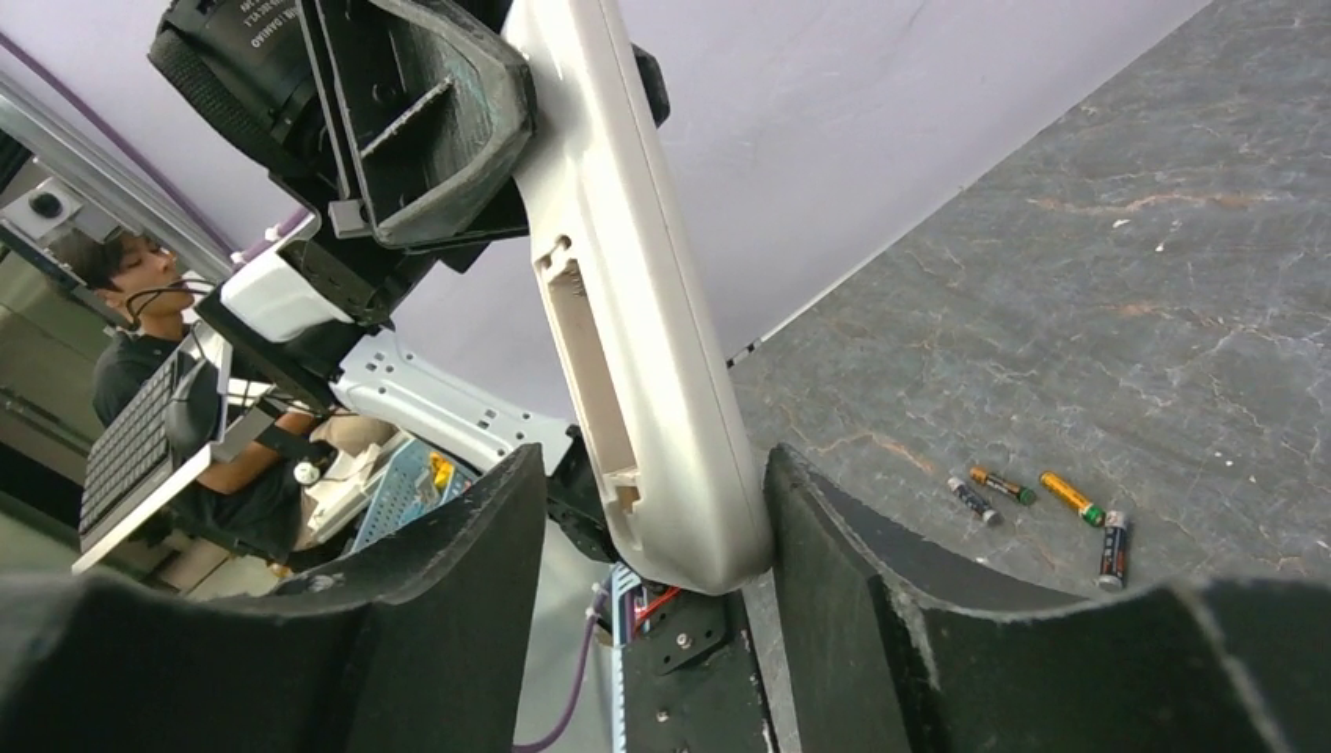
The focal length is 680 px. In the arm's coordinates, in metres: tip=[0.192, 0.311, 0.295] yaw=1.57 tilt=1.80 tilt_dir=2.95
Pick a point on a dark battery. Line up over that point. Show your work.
Dark battery: pixel (977, 502)
Where the gripper would land: (654, 454)
Gap right in the picture ≈ 0.027 m
Gap up in the picture ≈ 0.191 m, after correcting for the viewing angle (in raw pixels, the point is below the landing spot)
Picture right, in the arm's axes = (cos(yaw), sin(yaw)) = (cos(1.57), sin(1.57)) = (0.001, 1.000)
Picture up, in the arm's axes = (-sin(yaw), cos(yaw)) = (-1.000, 0.001)
Move = gap right · picture right + gap up · picture up = 0.027 · (0.001, 1.000) + 0.191 · (-1.000, 0.001) = (-0.191, 0.027) m
New position = tip + move = (0.192, 0.311) + (-0.191, 0.027) = (0.001, 0.338) m
Length of the move = √((-0.191)² + 0.027²) = 0.193 m
Lined up to begin with (within 0.02 m)? 0.193 ≥ 0.02, so no
